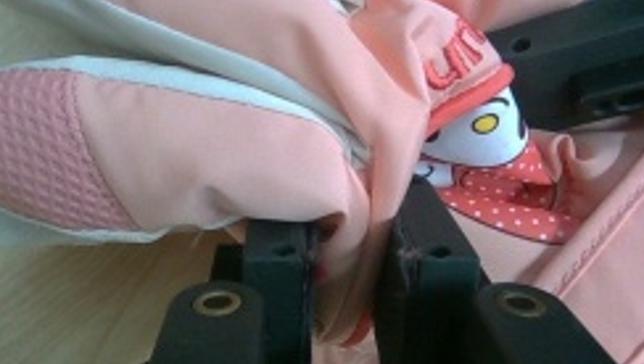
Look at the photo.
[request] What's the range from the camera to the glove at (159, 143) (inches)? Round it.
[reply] 3 inches
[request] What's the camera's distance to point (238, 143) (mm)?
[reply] 80 millimetres
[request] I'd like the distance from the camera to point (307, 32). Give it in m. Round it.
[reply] 0.08 metres
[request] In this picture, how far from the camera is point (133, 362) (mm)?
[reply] 134 millimetres
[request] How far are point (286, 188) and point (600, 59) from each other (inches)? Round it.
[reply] 3 inches
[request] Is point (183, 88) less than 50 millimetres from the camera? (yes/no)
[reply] no
